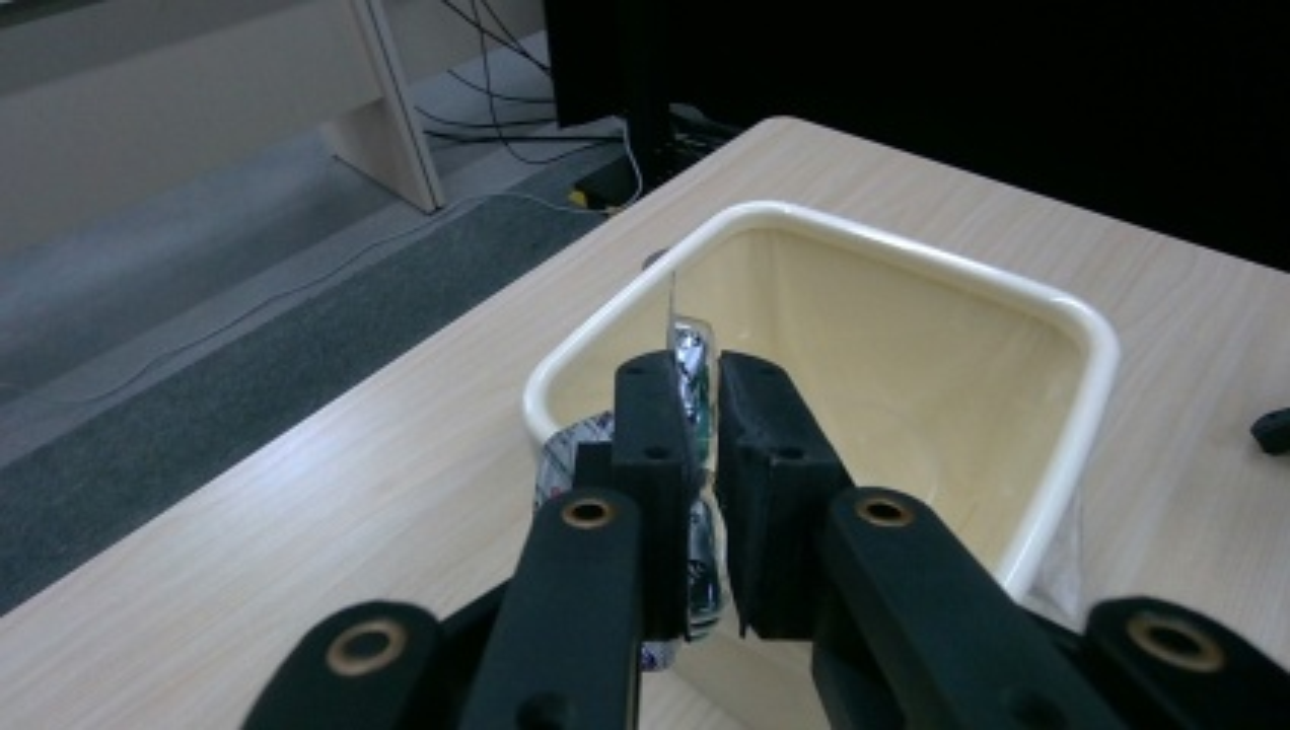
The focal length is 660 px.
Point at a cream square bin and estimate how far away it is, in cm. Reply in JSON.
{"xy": [947, 357], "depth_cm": 26.9}
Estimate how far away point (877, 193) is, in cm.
53.4
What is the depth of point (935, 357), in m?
0.273
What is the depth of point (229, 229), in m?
1.739
